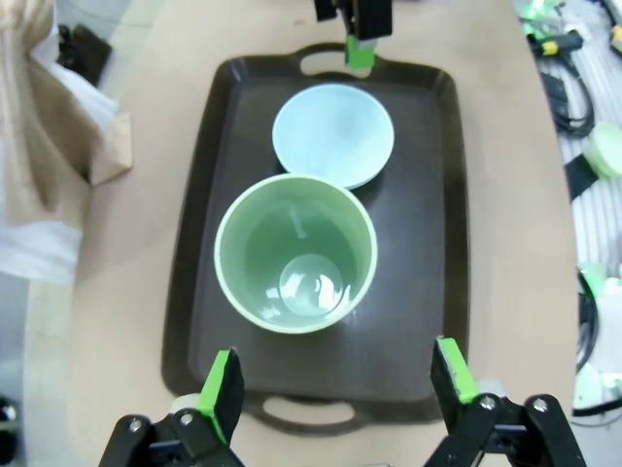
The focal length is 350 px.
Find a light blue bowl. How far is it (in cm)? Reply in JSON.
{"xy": [333, 135], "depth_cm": 32.3}
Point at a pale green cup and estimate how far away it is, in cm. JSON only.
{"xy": [296, 245], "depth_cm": 31.1}
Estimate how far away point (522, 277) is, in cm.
33.6
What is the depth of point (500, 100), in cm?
39.3
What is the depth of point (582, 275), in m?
0.441
